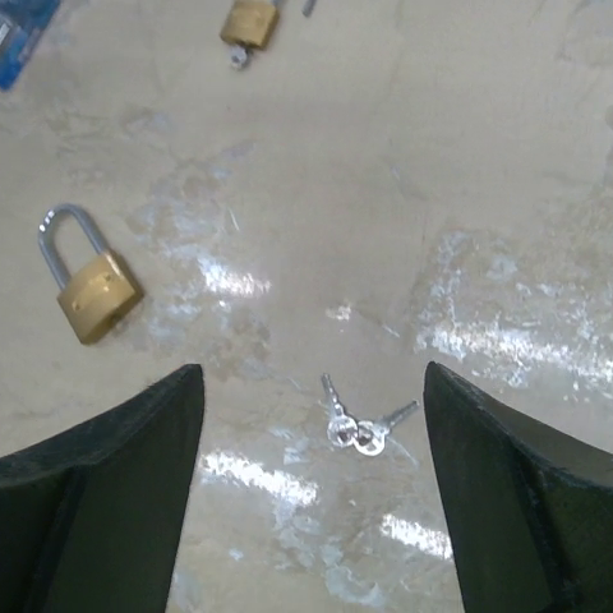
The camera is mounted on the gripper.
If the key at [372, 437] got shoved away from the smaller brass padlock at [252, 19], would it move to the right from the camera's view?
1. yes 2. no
1

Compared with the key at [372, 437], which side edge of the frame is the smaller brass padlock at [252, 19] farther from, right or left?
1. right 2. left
1

